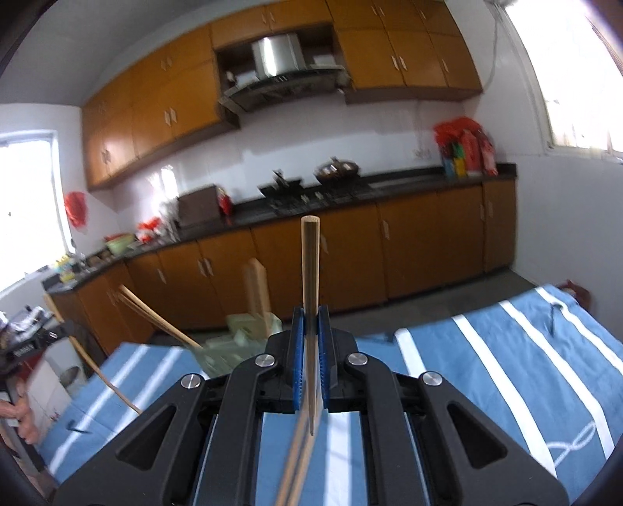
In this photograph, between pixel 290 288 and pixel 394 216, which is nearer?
pixel 394 216

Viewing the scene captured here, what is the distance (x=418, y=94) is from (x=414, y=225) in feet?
3.68

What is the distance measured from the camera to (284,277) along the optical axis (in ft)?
4.96

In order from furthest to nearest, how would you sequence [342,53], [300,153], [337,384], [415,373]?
[300,153]
[342,53]
[415,373]
[337,384]

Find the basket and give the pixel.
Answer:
(234, 335)

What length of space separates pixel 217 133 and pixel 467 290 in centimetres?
226.7

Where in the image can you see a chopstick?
(310, 265)

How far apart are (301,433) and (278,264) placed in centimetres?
124.5

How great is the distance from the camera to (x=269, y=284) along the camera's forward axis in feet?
5.02

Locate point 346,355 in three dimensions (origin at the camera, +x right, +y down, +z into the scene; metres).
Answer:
(0.012, 0.036, 0.080)

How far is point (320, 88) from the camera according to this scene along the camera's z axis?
1.50 meters

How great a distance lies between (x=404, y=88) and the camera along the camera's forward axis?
134.9 centimetres

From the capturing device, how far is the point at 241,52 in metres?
1.35

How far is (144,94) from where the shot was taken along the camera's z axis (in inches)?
50.28

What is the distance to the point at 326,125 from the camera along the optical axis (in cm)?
173.5

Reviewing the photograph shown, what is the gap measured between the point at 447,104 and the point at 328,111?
3.670 ft

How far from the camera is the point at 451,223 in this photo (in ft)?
4.51

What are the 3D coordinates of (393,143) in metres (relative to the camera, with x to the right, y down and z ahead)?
(0.672, -0.905, 1.758)

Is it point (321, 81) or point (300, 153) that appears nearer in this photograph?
point (321, 81)
